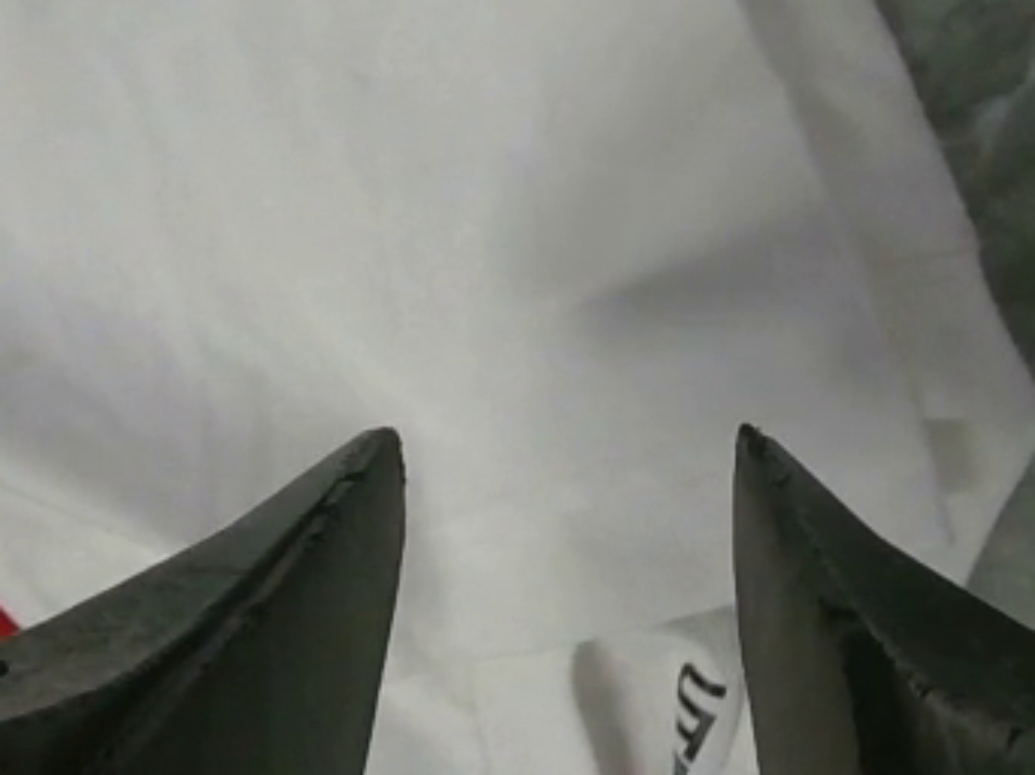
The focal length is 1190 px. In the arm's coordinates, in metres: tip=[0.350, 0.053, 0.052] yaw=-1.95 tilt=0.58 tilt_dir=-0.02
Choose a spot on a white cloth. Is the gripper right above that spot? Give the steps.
White cloth: at (201, 34)
Where the gripper would land: (631, 352)
Gap right in the picture ≈ -0.067 m
Gap up in the picture ≈ 0.047 m
Picture right, in the arm's axes = (cos(yaw), sin(yaw)) = (cos(-1.95), sin(-1.95)) = (-0.370, -0.929)
Picture up, in the arm's axes = (-sin(yaw), cos(yaw)) = (0.929, -0.370)
Move = gap right · picture right + gap up · picture up = -0.067 · (-0.370, -0.929) + 0.047 · (0.929, -0.370) = (0.068, 0.045) m
Target = tip + move = (0.350, 0.053) + (0.068, 0.045) = (0.418, 0.098) m
Length of the move = √(0.068² + 0.045²) = 0.082 m
Lined up (within 0.02 m)? 0.082 ≥ 0.02, so no
